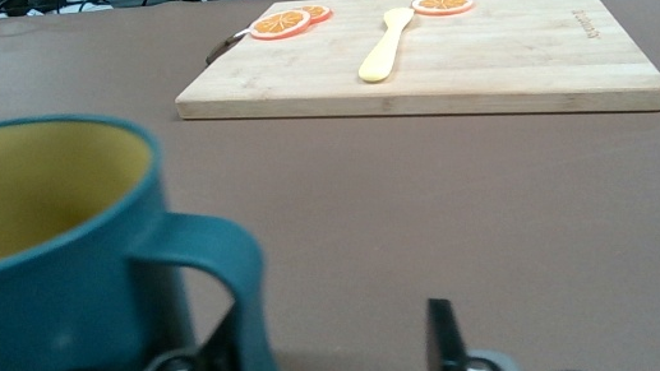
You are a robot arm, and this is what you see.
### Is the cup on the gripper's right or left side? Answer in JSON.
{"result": "left"}

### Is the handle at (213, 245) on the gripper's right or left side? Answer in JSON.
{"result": "left"}

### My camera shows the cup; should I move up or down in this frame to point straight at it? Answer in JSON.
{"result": "up"}

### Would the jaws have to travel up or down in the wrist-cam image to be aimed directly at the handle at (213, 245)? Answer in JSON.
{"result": "up"}

